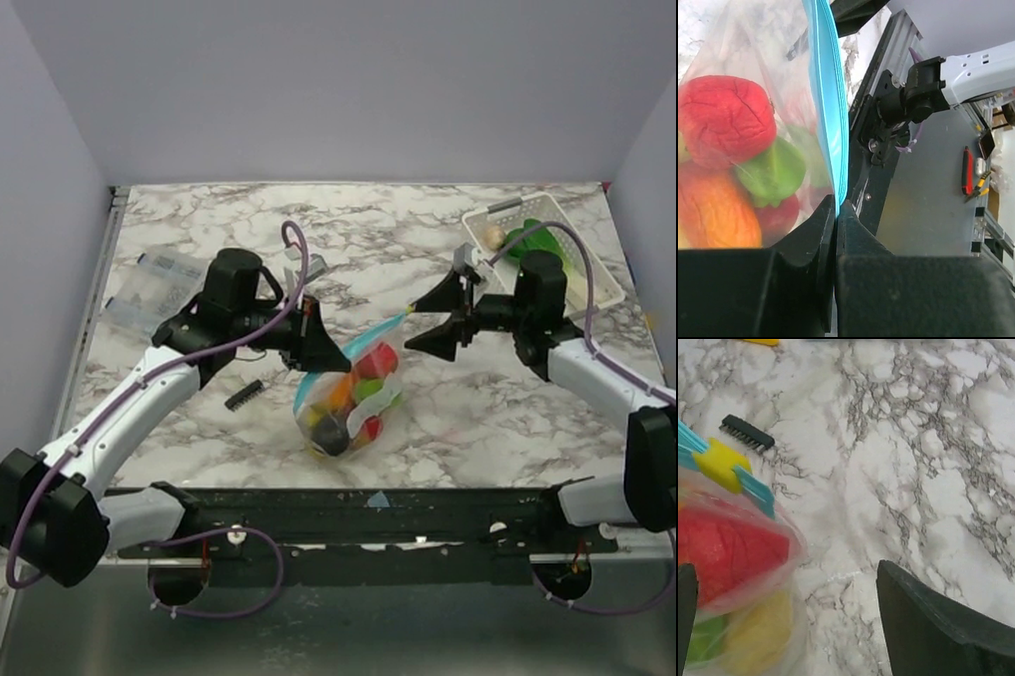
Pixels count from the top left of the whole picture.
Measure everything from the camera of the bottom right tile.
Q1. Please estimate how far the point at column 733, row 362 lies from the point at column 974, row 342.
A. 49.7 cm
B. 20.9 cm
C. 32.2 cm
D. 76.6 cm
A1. C.

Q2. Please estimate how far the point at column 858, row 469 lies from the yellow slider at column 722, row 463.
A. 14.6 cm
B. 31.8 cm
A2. B.

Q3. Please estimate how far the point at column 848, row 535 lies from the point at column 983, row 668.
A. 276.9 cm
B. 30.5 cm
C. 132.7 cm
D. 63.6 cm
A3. B.

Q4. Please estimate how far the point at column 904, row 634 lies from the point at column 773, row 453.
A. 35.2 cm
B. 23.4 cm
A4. A.

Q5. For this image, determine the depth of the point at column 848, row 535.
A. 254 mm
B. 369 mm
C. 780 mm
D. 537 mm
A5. B.

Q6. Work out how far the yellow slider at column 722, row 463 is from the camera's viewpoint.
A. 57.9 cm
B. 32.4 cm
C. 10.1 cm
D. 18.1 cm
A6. C.

